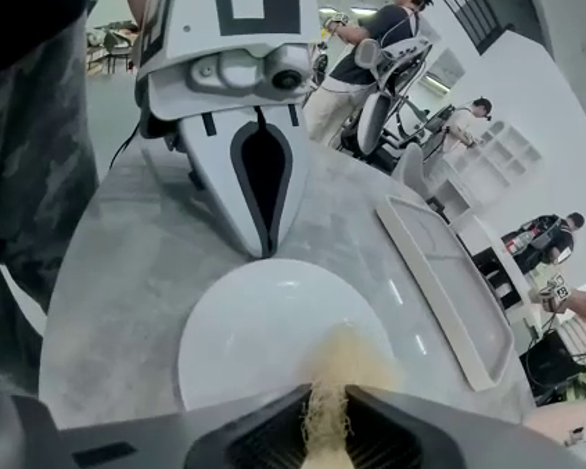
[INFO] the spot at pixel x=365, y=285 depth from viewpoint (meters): 0.201
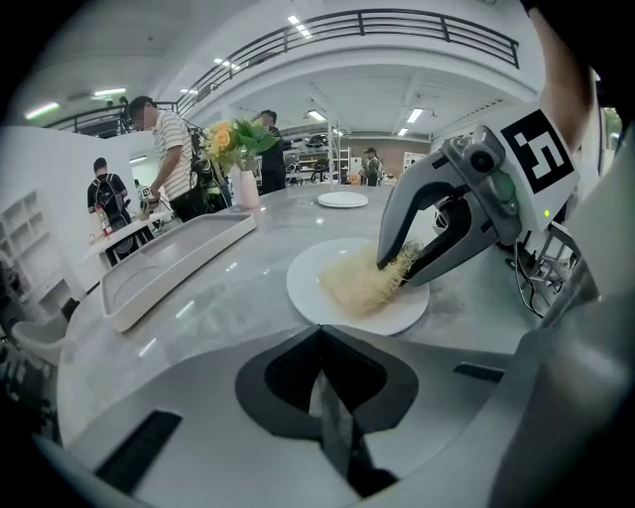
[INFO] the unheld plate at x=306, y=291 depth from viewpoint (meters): 0.152
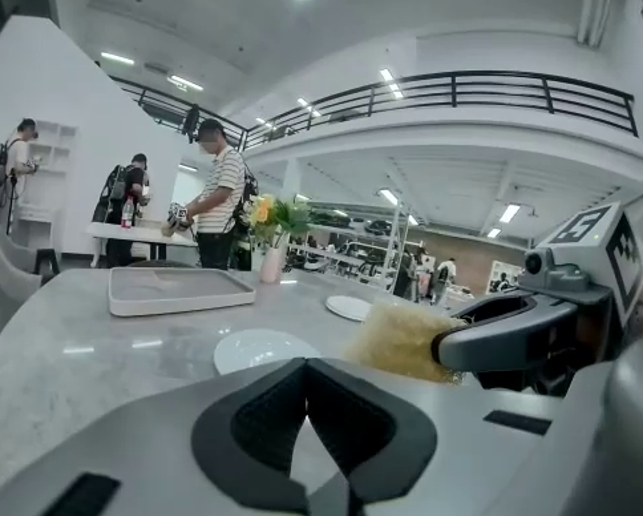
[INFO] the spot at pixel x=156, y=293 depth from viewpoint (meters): 0.332
